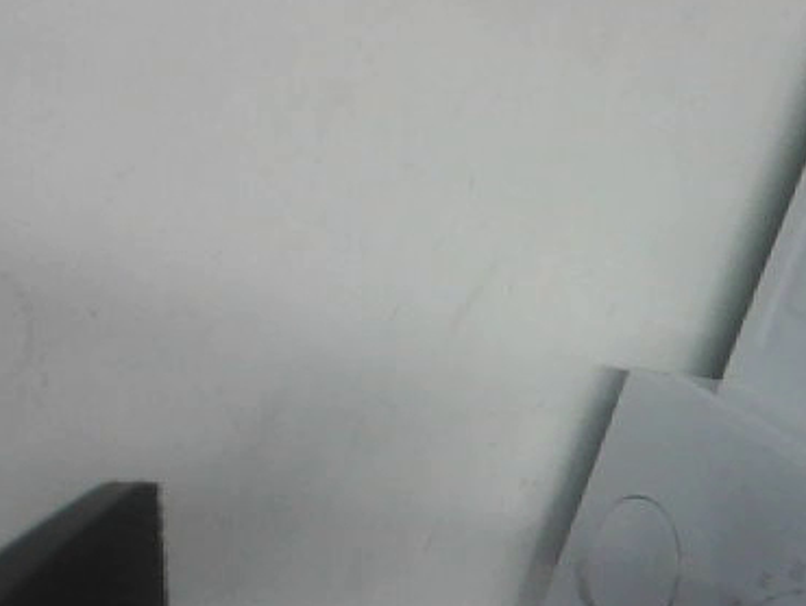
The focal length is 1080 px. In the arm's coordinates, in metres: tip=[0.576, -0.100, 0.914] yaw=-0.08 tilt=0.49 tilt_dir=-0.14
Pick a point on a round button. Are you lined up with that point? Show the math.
Round button: pixel (630, 570)
Going straight down, the gripper lands at: (192, 175)
Error right in the image ~ 0.090 m
Error up in the image ~ -0.105 m
Image right, in the arm's axes = (cos(yaw), sin(yaw)) = (cos(-0.08), sin(-0.08)) = (0.997, -0.080)
Image up, in the arm's axes = (-sin(yaw), cos(yaw)) = (0.080, 0.997)
Move = error right * image right + error up * image up = 0.090 * (0.997, -0.080) + (-0.105) * (0.080, 0.997) = (0.081, -0.112) m
Goal = tip + move = (0.576, -0.100) + (0.081, -0.112) = (0.657, -0.212) m
Distance to move = sqrt(0.081**2 + (-0.112)**2) = 0.138 m
Lined up (within 0.02 m)? 0.138 >= 0.02, so no
